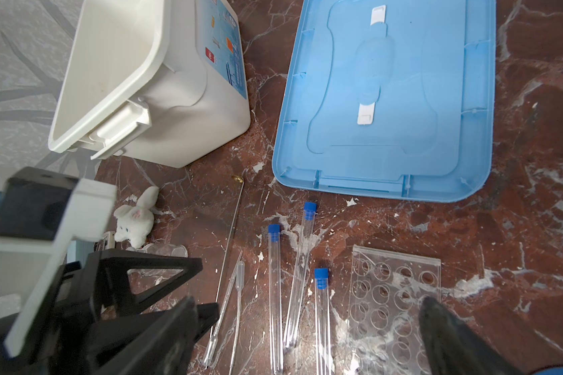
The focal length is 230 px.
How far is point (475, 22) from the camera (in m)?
0.25
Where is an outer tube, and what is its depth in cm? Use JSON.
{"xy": [323, 325], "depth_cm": 25.3}
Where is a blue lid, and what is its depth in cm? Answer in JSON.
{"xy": [387, 113], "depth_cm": 27.3}
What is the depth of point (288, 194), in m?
0.32
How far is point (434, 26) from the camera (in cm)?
27.2
